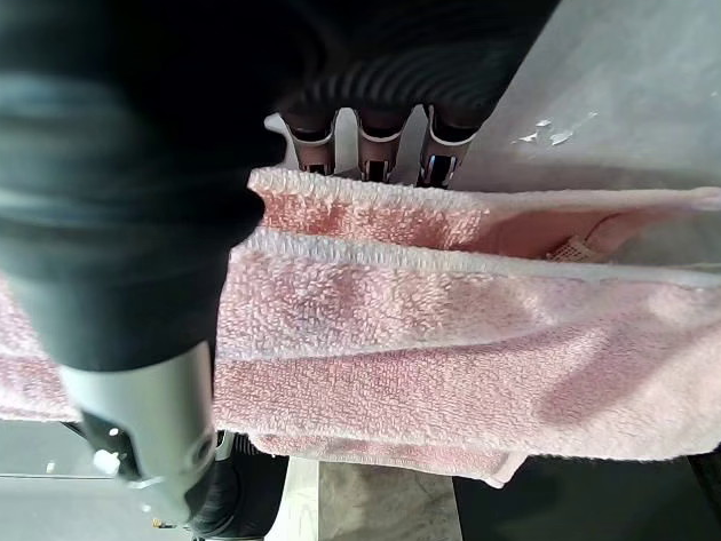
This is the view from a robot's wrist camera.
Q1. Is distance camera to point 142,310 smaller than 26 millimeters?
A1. No

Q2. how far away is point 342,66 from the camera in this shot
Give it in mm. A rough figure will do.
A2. 71 millimeters

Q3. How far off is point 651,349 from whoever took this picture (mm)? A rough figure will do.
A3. 159 millimeters

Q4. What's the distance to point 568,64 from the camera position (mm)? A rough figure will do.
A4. 154 millimeters

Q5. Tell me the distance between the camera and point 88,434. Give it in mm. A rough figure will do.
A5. 65 millimeters

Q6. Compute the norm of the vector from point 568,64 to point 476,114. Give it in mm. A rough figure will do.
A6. 88 millimeters

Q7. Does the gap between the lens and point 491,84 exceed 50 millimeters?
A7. Yes

